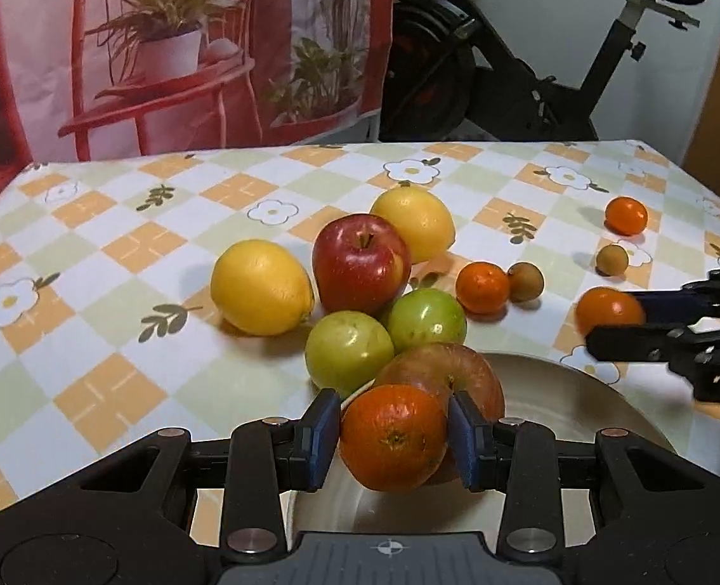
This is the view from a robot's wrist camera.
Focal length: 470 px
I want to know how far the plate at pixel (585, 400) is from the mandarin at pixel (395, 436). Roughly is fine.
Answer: Between the plate at pixel (585, 400) and the mandarin at pixel (395, 436), the distance is 6 in.
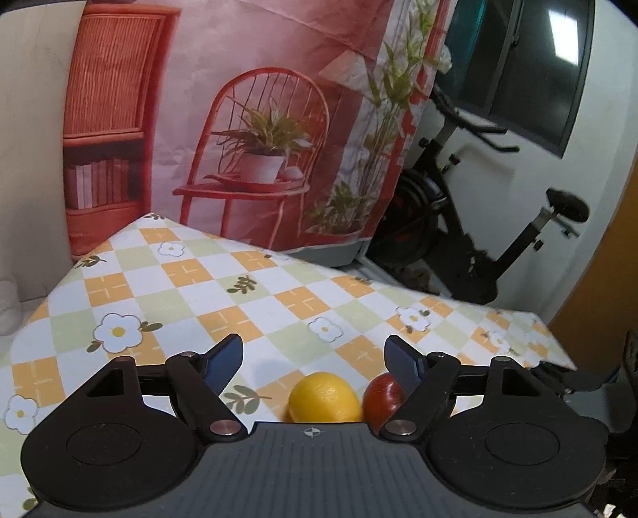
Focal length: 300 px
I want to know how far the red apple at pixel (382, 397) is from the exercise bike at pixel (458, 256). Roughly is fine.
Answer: Between the red apple at pixel (382, 397) and the exercise bike at pixel (458, 256), the distance is 45 in.
